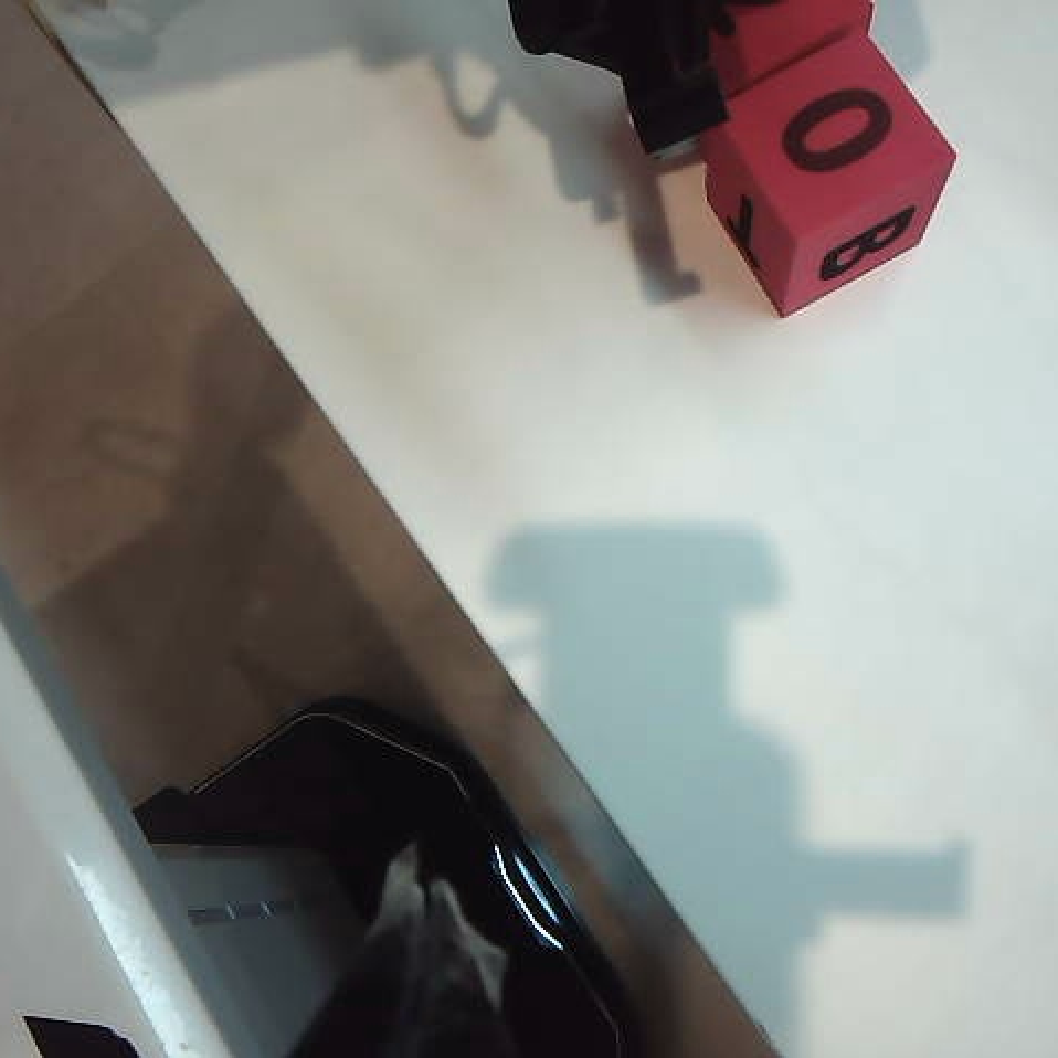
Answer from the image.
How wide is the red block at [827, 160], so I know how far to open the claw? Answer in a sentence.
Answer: From the image, the width of the red block at [827, 160] is estimated at 6.6 centimeters.
